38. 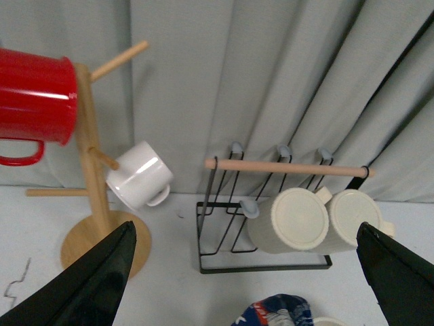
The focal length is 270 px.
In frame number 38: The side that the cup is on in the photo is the left.
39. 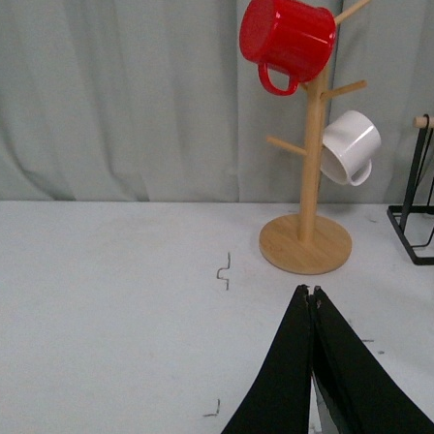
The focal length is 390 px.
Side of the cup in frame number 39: right.
